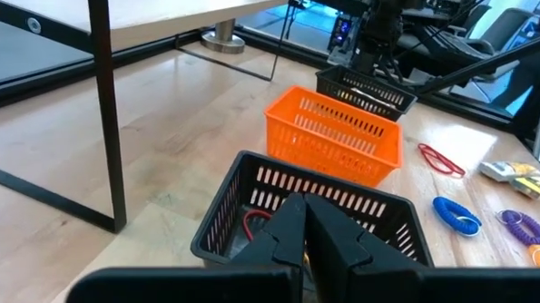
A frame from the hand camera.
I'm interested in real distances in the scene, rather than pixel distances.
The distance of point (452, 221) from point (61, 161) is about 40.2cm.
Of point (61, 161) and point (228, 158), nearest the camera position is point (61, 161).
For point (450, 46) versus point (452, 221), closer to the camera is point (452, 221).
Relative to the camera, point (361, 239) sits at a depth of 6.9cm.
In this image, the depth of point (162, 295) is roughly 3.6cm.
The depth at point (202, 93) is 45.3cm.
